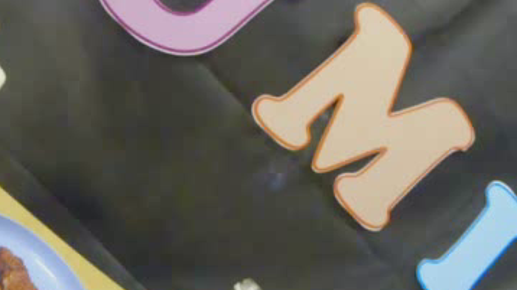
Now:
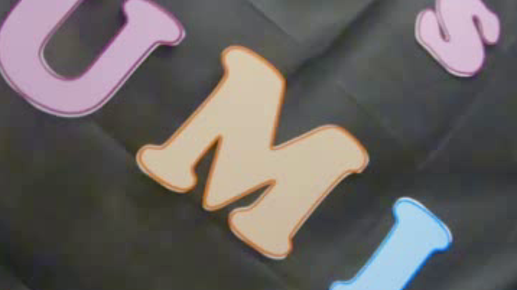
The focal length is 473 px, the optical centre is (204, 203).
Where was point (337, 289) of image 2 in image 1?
[425, 267]
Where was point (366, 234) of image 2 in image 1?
[459, 213]
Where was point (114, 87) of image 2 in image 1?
[233, 28]
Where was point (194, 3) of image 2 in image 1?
out of view
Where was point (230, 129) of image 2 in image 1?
[351, 89]
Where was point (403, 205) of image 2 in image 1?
[495, 189]
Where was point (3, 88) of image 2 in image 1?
[102, 18]
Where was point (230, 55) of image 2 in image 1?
[362, 12]
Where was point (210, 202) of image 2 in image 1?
[319, 164]
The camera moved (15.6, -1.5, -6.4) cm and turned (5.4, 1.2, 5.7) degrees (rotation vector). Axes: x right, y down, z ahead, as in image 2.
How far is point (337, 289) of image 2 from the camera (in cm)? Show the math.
Match in image 1: (425, 267)
Lens distortion: too large to triangulate
Depth ≈ 87.6 cm
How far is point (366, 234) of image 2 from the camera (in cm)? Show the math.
Match in image 1: (459, 213)
Lens distortion: too large to triangulate
Depth ≈ 86.9 cm
